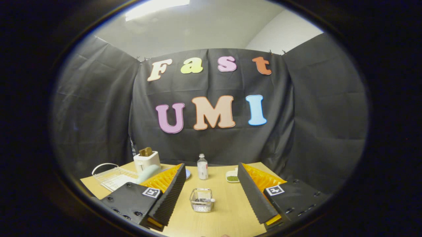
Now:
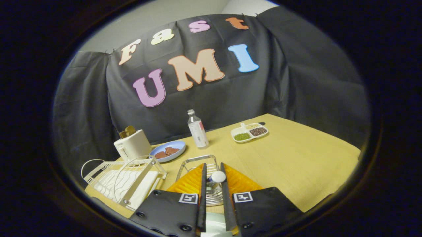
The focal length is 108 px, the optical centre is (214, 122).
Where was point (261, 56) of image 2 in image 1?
[272, 110]
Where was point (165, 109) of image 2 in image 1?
[179, 138]
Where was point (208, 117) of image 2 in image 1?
[212, 154]
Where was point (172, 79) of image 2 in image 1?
[191, 116]
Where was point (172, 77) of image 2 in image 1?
[192, 115]
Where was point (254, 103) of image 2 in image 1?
[252, 152]
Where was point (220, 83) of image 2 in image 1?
[229, 130]
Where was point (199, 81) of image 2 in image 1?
[213, 126]
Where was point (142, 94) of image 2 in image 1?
[162, 120]
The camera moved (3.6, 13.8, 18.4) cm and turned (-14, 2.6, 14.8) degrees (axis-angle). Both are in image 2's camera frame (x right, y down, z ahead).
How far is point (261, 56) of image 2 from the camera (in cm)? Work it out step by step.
Same point in image 1: (272, 110)
Lens distortion: too large to triangulate
Depth ≈ 61.4 cm
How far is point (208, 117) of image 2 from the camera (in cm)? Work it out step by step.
Same point in image 1: (212, 154)
Lens distortion: too large to triangulate
Depth ≈ 77.4 cm
